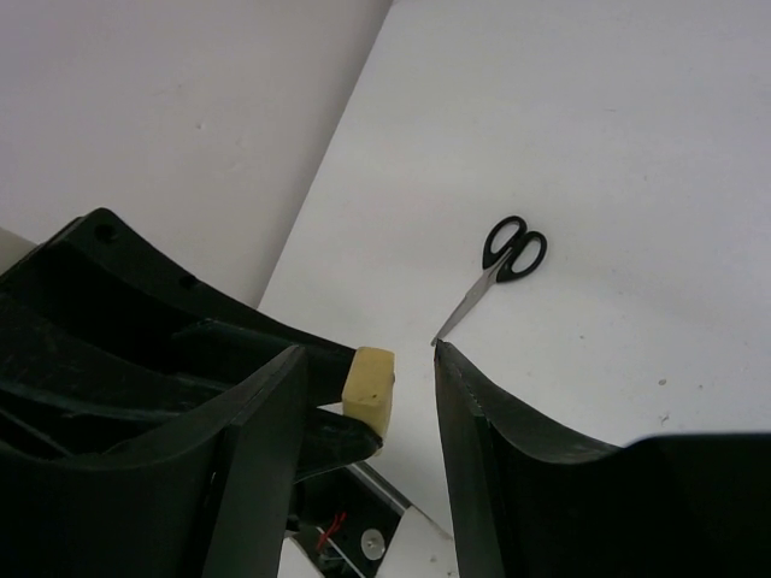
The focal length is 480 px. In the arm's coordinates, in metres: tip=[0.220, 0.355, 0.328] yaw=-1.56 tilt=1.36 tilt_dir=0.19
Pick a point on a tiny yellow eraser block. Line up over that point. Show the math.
Tiny yellow eraser block: at (368, 391)
Where the gripper would land: (375, 355)
Error right in the picture ≈ -0.001 m
Error up in the picture ≈ -0.012 m
Picture right, in the arm's axes = (cos(yaw), sin(yaw)) = (cos(-1.56), sin(-1.56)) = (0.011, -1.000)
Picture up, in the arm's axes = (-sin(yaw), cos(yaw)) = (1.000, 0.011)
Move = error right × picture right + error up × picture up = -0.001 × (0.011, -1.000) + (-0.012) × (1.000, 0.011) = (-0.012, 0.001) m
New position = tip + move = (0.220, 0.355) + (-0.012, 0.001) = (0.208, 0.356) m
Distance to move = √((-0.012)² + 0.001²) = 0.012 m
Lined up to begin with (within 0.02 m)? 0.012 < 0.02, so yes
